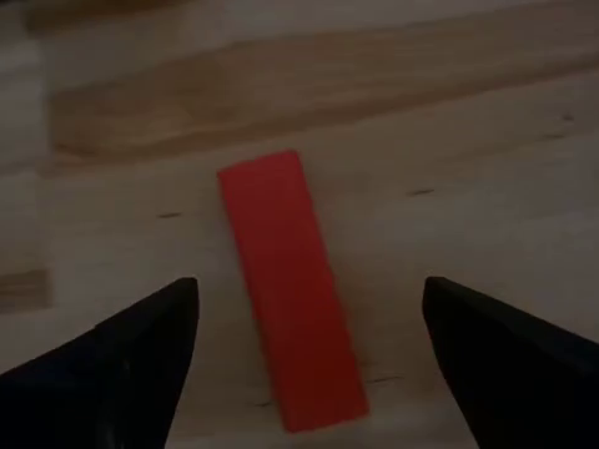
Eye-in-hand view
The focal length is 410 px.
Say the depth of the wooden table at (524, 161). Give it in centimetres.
12.6 centimetres.
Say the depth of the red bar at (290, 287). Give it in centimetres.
12.1 centimetres.
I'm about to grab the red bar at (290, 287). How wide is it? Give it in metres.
0.025 metres.
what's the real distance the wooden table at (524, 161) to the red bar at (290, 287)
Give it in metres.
0.083 metres.
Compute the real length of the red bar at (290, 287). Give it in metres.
0.083 metres.
